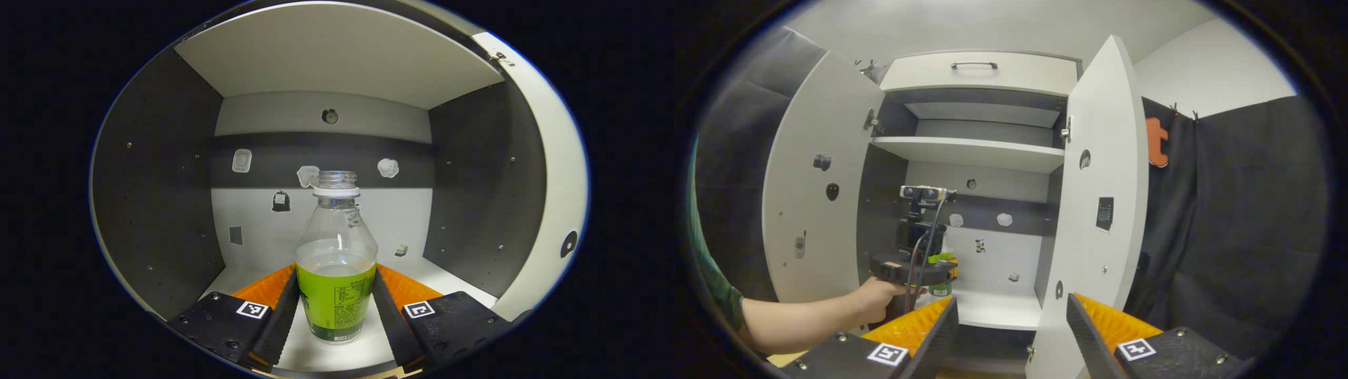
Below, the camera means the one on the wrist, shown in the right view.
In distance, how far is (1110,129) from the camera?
0.234m

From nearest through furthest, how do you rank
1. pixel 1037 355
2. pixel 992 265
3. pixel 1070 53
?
1. pixel 1037 355
2. pixel 992 265
3. pixel 1070 53

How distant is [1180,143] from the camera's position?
2.732ft

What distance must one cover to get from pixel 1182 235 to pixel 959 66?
3.975 ft

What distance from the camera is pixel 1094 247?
0.237 m

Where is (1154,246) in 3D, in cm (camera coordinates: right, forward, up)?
(68.5, 81.8, -28.4)

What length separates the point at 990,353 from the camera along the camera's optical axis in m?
0.480

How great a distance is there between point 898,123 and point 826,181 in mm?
348

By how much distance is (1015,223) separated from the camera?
709 millimetres

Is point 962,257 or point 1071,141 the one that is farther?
point 962,257

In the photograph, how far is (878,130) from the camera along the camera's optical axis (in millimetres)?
457

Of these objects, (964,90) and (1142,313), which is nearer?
(964,90)

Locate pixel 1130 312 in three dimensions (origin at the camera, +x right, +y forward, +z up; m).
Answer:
(0.633, 0.813, -0.703)

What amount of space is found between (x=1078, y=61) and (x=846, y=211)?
722 mm

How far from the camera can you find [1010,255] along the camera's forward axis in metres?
0.697

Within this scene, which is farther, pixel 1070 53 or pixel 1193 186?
pixel 1070 53

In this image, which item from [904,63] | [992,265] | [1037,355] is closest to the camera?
[1037,355]

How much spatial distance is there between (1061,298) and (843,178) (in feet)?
1.630

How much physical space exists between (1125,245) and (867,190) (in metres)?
0.544

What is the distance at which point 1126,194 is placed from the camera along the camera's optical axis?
0.609 feet

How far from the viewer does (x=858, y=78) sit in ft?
1.006

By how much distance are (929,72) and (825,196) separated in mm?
414

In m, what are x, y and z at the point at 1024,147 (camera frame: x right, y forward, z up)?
(0.030, 0.446, 0.101)
